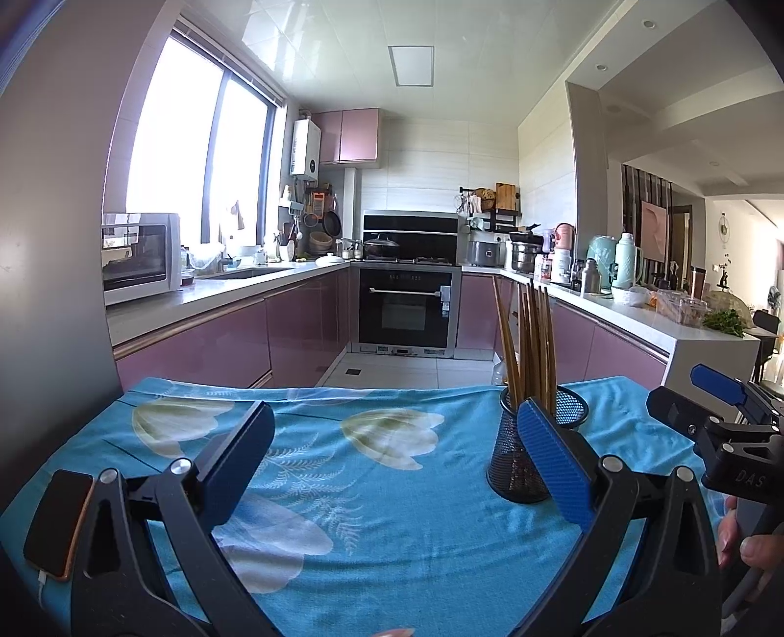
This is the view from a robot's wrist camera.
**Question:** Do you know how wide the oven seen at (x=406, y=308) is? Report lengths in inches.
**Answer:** That'd be about 32.6 inches.

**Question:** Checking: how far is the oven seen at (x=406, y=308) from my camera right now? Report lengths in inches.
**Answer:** The oven seen at (x=406, y=308) sits about 98.9 inches away.

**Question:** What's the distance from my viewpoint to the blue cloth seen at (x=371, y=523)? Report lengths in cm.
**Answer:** It's roughly 22.0 centimeters from the lens.

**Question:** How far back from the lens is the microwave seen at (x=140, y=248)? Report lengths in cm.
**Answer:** About 61.5 centimeters.

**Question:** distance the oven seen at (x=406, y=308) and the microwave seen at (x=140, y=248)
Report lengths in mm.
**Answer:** Looks like 2072 millimeters.

